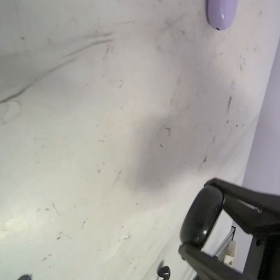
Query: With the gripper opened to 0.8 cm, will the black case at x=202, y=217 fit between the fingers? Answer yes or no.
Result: no
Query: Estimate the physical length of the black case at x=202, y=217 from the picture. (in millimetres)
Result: 44 mm
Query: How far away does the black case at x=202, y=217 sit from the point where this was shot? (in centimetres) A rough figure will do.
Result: 17 cm
